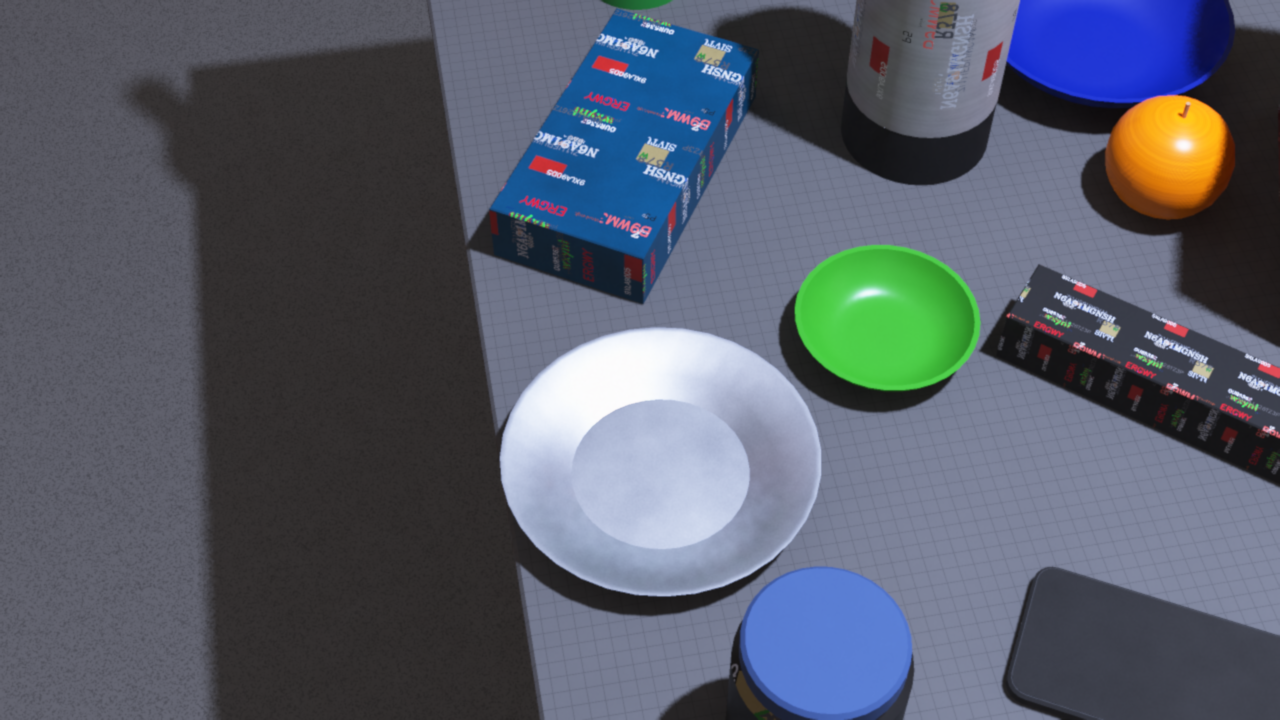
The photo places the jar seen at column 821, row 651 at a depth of 71.9 cm.
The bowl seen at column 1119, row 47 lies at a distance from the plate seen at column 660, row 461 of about 42.0 cm.
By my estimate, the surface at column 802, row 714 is 70.4 cm from the camera.
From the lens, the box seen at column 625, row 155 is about 97.9 cm away.
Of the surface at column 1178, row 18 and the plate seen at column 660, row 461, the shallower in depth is the plate seen at column 660, row 461.
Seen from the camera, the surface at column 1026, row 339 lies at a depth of 92.1 cm.
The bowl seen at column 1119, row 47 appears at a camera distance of 108.2 cm.
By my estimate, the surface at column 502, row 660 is 162.5 cm from the camera.
